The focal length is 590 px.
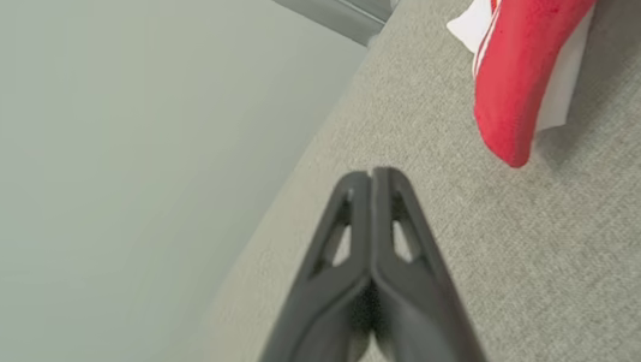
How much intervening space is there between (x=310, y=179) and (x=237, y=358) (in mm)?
130

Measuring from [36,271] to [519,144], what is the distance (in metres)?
0.76

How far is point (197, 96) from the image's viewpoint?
68.8 centimetres

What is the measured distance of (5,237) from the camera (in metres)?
0.76

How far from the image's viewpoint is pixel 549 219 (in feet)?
0.65

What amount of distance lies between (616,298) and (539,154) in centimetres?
6.2

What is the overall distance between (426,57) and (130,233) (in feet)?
1.90

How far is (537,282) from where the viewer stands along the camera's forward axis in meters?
0.20

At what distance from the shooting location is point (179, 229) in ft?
2.59

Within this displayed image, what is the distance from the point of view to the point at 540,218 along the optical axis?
202 mm

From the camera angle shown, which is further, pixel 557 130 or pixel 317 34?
pixel 317 34

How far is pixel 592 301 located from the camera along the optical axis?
175mm

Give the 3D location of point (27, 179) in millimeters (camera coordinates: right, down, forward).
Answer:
(-352, -2, 721)

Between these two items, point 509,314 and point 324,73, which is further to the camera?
point 324,73

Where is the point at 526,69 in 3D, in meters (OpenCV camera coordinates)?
(0.065, -0.035, 0.180)

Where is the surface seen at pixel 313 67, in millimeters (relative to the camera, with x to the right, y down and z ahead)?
(-8, -132, 684)

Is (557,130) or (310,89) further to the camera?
(310,89)

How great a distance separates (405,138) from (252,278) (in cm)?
18.8

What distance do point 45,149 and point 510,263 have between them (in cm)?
63.4

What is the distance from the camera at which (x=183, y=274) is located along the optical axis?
832 millimetres

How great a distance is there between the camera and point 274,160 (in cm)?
74.9
